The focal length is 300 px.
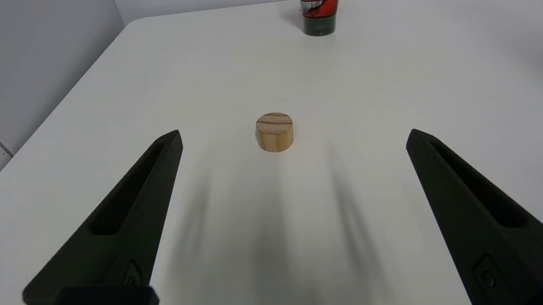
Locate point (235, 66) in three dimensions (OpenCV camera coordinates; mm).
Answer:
(-46, -112, 392)

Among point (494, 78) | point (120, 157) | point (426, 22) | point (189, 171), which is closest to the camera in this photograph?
point (189, 171)

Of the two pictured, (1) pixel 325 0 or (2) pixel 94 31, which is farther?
(2) pixel 94 31

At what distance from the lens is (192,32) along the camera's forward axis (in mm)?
497

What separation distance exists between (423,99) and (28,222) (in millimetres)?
365

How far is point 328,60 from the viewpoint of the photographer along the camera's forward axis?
0.379m

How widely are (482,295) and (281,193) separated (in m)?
0.161

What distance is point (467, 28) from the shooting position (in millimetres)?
408

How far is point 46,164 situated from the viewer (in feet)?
0.936

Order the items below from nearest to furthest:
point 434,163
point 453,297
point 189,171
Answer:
1. point 434,163
2. point 453,297
3. point 189,171

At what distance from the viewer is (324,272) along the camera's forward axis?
0.181 meters

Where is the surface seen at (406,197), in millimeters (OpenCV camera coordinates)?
(98, 33, 214)

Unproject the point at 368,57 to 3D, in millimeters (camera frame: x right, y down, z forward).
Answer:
(122, -119, 374)

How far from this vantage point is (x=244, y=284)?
7.14 inches

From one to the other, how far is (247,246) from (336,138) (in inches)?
5.01

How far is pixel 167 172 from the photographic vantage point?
10.5 cm

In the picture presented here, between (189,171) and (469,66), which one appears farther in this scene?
(469,66)

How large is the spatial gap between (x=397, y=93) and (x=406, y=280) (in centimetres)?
20.2

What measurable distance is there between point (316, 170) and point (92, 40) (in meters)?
0.443

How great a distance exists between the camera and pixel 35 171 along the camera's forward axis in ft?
0.914

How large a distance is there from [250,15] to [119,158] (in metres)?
0.369

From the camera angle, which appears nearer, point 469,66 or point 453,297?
point 453,297

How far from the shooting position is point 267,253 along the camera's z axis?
0.194 metres
